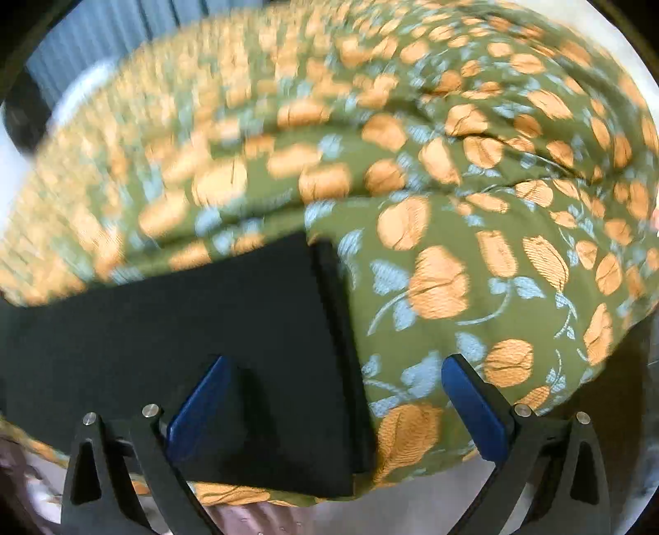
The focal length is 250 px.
Which is nearest the camera out of point 443,301 and point 375,193?
a: point 443,301 b: point 375,193
a
From where this photo was taken, how far away is point 325,143?
a: 18.1 cm b: 74.8 cm c: 36.8 cm
a
Checking: how far is point 337,115 from my camera right now?
a: 67.5 cm b: 36.2 cm c: 19.4 cm
c
Is point 512,396 farther from the camera than point 213,191?
a: No b: Yes
a
At what distance from the camera does point 220,310 appear?
a: 3.4 cm b: 13.3 cm c: 6.7 cm d: 1.7 cm
b
